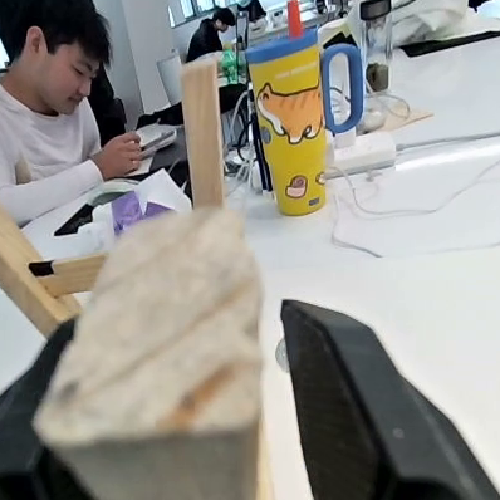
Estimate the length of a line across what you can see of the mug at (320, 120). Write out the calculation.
Actual size ≈ 13.4 cm
Edges: (260, 131), (362, 113)
Apparent size = √((362 - 260)² + (131 - 113)²) = 104 px
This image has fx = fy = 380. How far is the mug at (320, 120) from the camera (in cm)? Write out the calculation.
Distance from the camera = focal length × actual size / apparent size = 380 × 13.4 / 104 = 49.0 cm
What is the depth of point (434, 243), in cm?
40.5
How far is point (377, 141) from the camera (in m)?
0.600
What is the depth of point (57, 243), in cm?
74.4
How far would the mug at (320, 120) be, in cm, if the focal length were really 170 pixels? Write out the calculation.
Distance from the camera = focal length × actual size / apparent size = 170 × 13.4 / 104 = 21.9 cm
